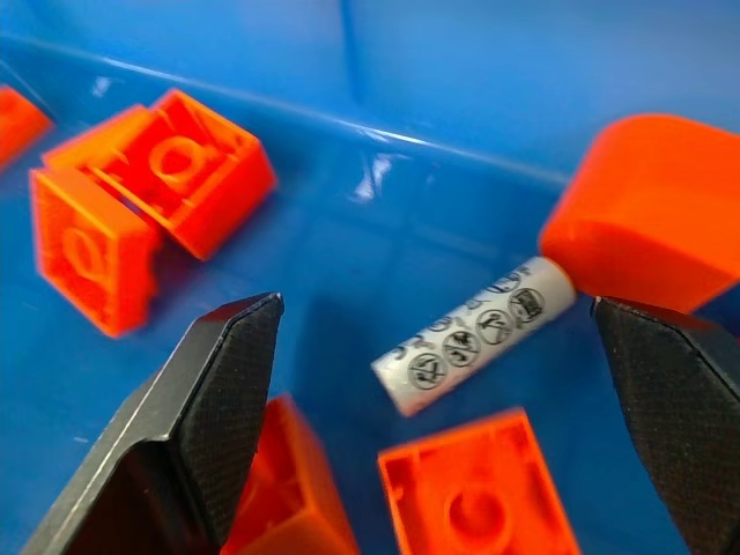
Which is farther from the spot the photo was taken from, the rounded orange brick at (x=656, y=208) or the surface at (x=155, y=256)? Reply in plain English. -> The surface at (x=155, y=256) is the more distant one.
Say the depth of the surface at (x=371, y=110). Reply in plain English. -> 133 mm, roughly.
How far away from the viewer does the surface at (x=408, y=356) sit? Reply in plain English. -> It's roughly 100 mm from the lens.
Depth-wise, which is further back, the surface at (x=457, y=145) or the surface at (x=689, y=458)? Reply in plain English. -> It would be the surface at (x=457, y=145).
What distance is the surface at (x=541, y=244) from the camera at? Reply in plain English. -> The camera is 106 mm from the surface at (x=541, y=244).
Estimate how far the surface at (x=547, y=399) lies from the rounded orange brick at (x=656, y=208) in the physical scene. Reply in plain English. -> It comes to 49 mm.
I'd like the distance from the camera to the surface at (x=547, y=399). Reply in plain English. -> 107 mm, roughly.
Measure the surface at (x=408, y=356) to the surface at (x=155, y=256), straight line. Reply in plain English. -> The distance is about 76 mm.
